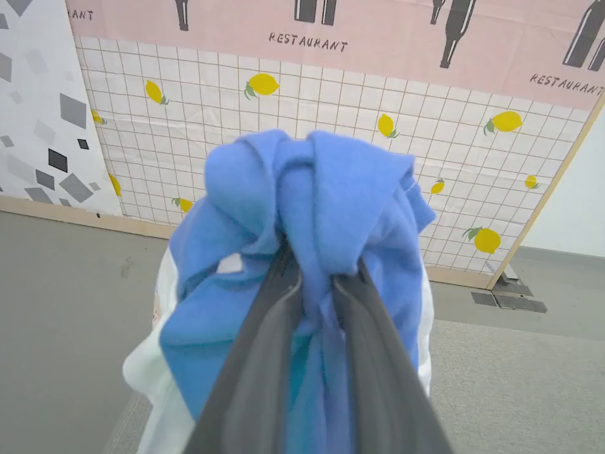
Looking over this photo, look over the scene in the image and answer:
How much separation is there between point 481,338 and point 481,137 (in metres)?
0.505

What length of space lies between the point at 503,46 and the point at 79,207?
49.13 inches

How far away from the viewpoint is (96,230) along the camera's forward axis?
1.060 m

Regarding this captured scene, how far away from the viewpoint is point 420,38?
2.036 feet

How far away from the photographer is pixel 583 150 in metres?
0.860

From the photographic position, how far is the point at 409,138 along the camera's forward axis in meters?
0.749

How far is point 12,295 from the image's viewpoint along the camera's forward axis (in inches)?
32.99

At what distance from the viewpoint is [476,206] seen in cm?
83.5

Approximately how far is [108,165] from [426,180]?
898mm

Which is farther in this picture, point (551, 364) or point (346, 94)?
point (346, 94)

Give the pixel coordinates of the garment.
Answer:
(309,188)

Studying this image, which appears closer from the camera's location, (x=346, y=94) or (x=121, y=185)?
(x=346, y=94)

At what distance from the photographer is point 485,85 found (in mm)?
658

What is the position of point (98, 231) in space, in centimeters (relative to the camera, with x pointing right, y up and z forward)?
(-69.4, -1.5, 105.7)

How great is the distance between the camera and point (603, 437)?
333mm

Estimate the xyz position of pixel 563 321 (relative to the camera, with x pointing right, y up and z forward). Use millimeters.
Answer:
(820, -298, 934)

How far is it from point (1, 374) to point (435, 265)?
3.812 ft

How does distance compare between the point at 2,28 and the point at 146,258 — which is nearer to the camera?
the point at 2,28
